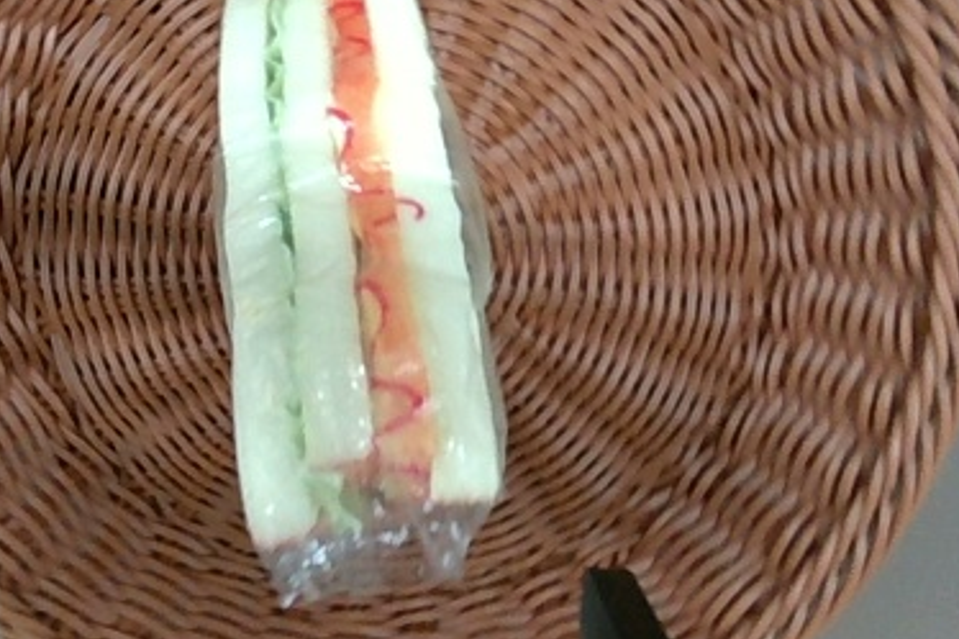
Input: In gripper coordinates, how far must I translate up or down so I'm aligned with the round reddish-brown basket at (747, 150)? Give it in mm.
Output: It's 64 millimeters up.
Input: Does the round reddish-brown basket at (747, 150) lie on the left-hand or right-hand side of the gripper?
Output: Right, no doubt.
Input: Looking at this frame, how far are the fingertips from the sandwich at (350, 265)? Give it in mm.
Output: roughly 63 millimeters
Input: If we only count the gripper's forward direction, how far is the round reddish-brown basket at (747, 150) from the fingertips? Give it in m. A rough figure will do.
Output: 0.13 meters in the pointing direction.
